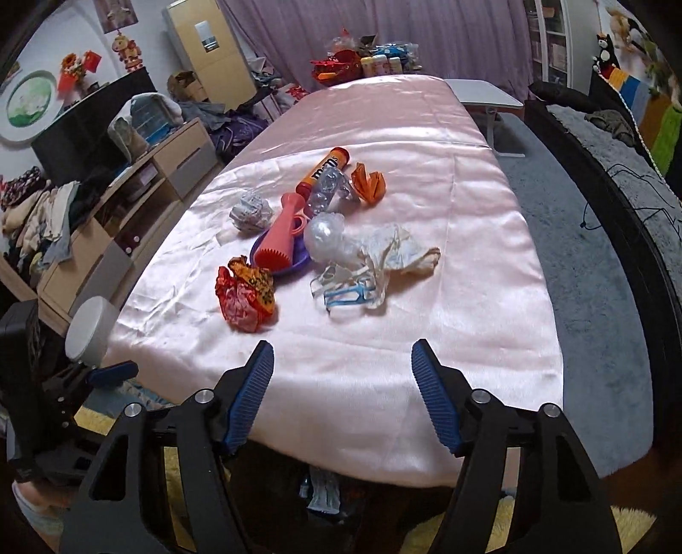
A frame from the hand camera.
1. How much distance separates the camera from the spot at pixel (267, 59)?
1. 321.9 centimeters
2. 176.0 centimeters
2
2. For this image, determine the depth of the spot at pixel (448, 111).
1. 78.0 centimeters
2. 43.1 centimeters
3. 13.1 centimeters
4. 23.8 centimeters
2
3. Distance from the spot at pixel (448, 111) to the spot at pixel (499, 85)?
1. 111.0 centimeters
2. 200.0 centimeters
2
